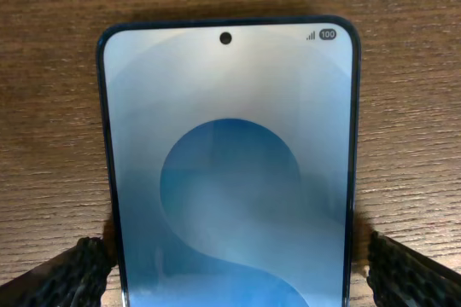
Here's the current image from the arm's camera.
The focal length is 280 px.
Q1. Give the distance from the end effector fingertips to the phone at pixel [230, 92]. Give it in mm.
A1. 54

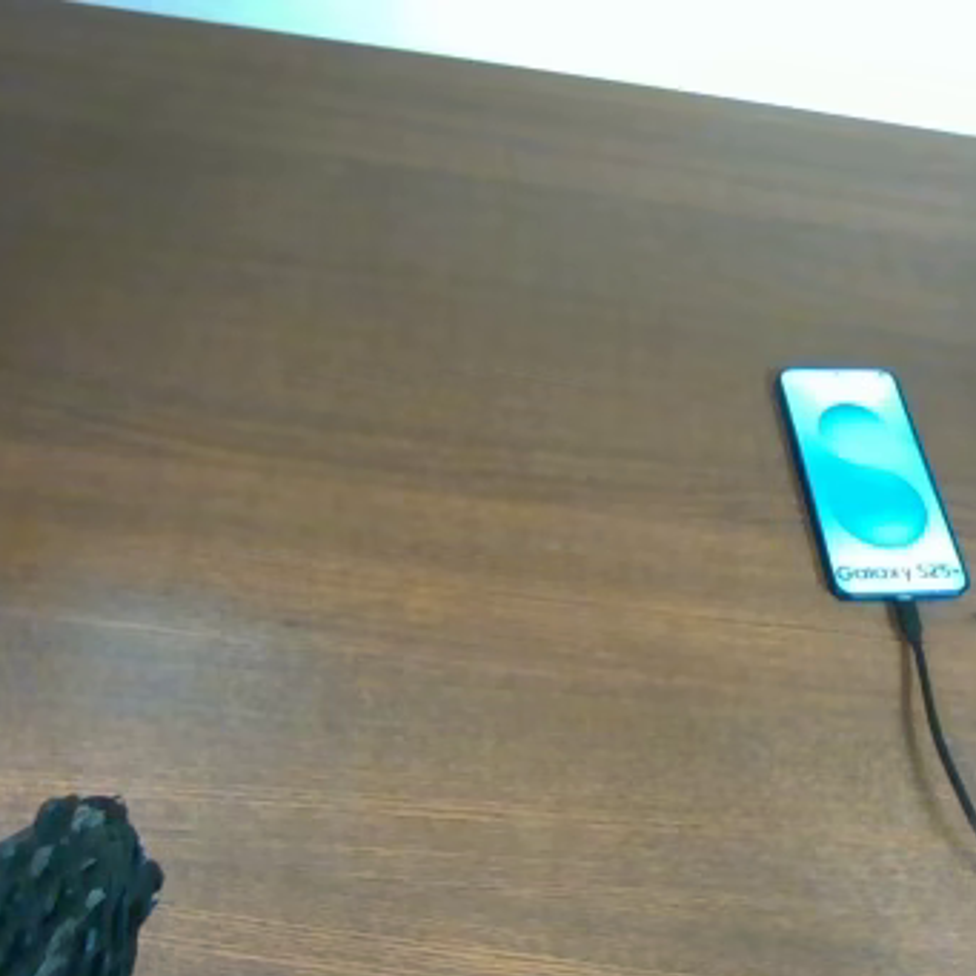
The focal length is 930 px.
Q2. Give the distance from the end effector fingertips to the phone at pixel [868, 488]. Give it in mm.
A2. 448

